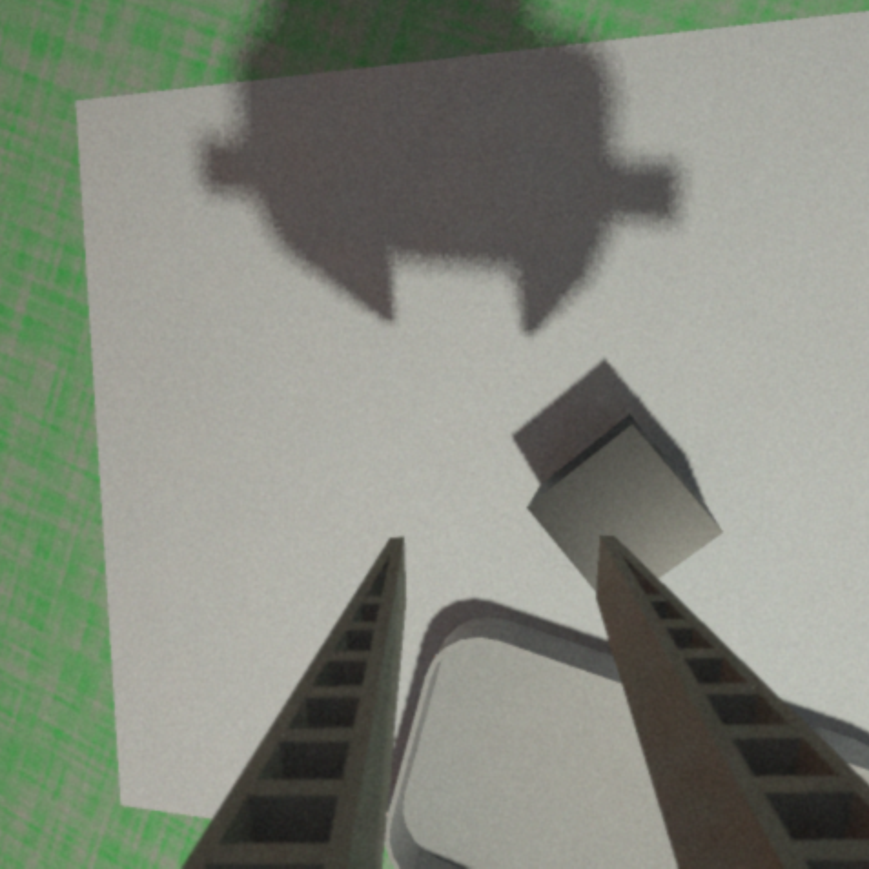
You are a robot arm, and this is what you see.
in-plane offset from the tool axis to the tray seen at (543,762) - Right 2.7 cm / down 14.4 cm.
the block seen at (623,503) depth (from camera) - 23.1 cm.
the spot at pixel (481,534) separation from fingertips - 13.7 cm.
